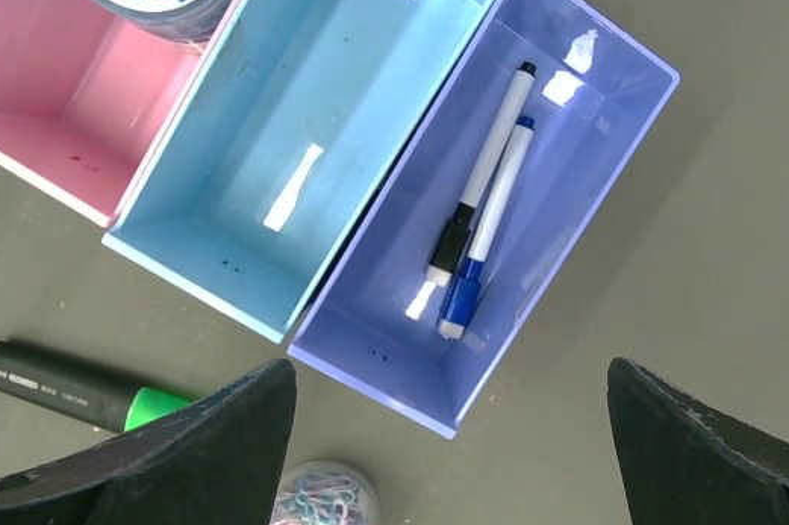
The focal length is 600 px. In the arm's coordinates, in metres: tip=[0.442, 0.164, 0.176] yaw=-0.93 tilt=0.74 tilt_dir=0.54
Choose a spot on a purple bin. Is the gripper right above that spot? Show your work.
Purple bin: at (368, 335)
Going straight down, the gripper lands at: (428, 291)
Gap right in the image: about -0.029 m
Gap up in the image: about -0.020 m
Image right, in the arm's axes = (cos(yaw), sin(yaw)) = (cos(-0.93), sin(-0.93)) = (0.598, -0.802)
Image up, in the arm's axes = (-sin(yaw), cos(yaw)) = (0.802, 0.598)
Move = gap right * image right + gap up * image up = -0.029 * (0.598, -0.802) + (-0.020) * (0.802, 0.598) = (-0.033, 0.011) m
New position = tip + move = (0.442, 0.164) + (-0.033, 0.011) = (0.409, 0.175) m
Length of the move = sqrt((-0.033)^2 + 0.011^2) = 0.035 m
Lined up (within 0.02 m)? 0.035 >= 0.02, so no
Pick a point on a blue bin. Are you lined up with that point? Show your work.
Blue bin: at (355, 20)
Going straight down, the gripper lands at: (428, 291)
Gap right in the image: about -0.033 m
Gap up in the image: about 0.127 m
Image right, in the arm's axes = (cos(yaw), sin(yaw)) = (cos(-0.93), sin(-0.93)) = (0.598, -0.802)
Image up, in the arm's axes = (-sin(yaw), cos(yaw)) = (0.802, 0.598)
Move = gap right * image right + gap up * image up = -0.033 * (0.598, -0.802) + 0.127 * (0.802, 0.598) = (0.082, 0.102) m
New position = tip + move = (0.442, 0.164) + (0.082, 0.102) = (0.524, 0.266) m
Length of the move = sqrt(0.082^2 + 0.102^2) = 0.131 m
Lined up (within 0.02 m)? 0.131 >= 0.02, so no
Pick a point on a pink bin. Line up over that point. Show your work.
Pink bin: at (82, 88)
Going straight down, the gripper lands at: (428, 291)
Gap right in the image: about -0.158 m
Gap up in the image: about 0.096 m
Image right, in the arm's axes = (cos(yaw), sin(yaw)) = (cos(-0.93), sin(-0.93)) = (0.598, -0.802)
Image up, in the arm's axes = (-sin(yaw), cos(yaw)) = (0.802, 0.598)
Move = gap right * image right + gap up * image up = -0.158 * (0.598, -0.802) + 0.096 * (0.802, 0.598) = (-0.017, 0.184) m
New position = tip + move = (0.442, 0.164) + (-0.017, 0.184) = (0.425, 0.348) m
Length of the move = sqrt((-0.017)^2 + 0.184^2) = 0.185 m
Already lined up (within 0.02 m)? 0.185 >= 0.02, so no
